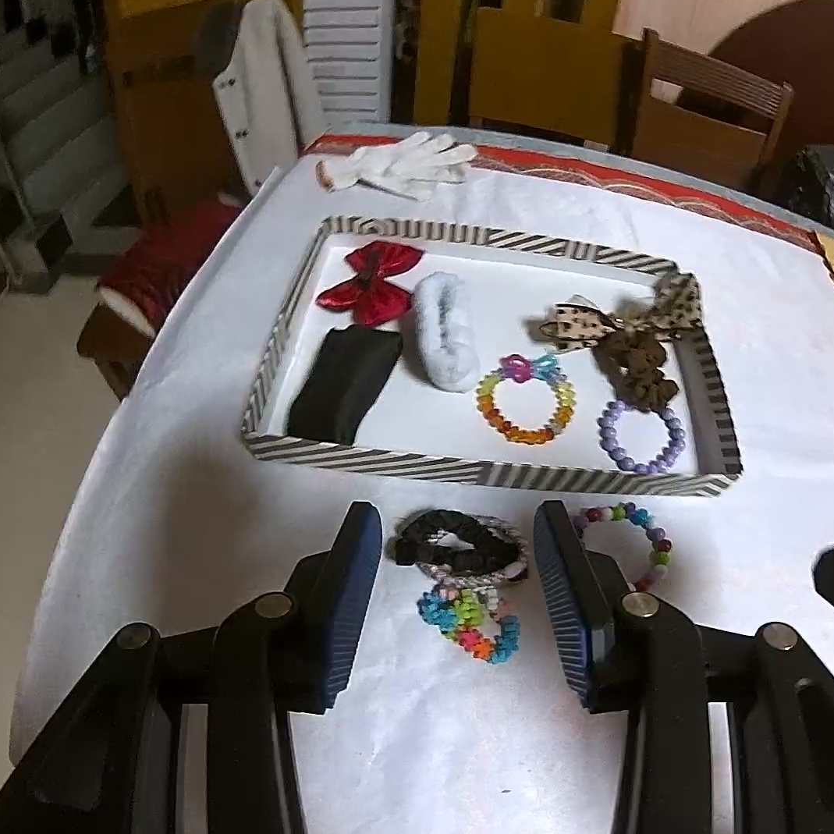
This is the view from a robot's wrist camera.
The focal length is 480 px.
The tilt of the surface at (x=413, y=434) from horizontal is 1°.
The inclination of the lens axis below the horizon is 57°.
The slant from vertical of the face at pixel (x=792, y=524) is 90°.
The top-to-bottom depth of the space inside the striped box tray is 3 centimeters.
